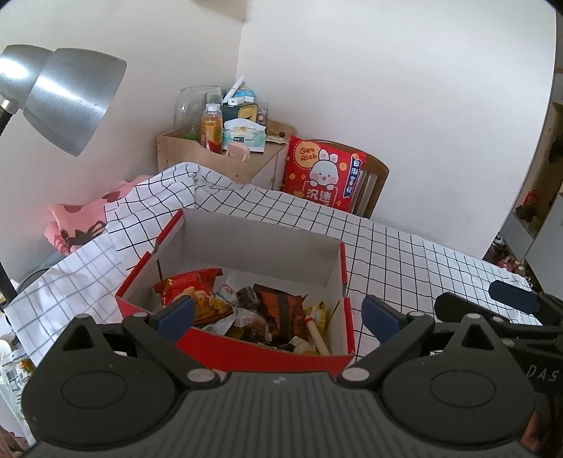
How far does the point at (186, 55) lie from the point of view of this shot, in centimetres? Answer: 71.3 cm.
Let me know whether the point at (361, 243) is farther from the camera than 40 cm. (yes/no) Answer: Yes.
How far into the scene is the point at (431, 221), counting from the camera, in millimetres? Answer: 1244 mm.
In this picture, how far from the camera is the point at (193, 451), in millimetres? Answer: 35 mm.
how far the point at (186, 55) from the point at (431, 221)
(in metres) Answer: 1.359 m.
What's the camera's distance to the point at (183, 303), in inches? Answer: 4.7 in.
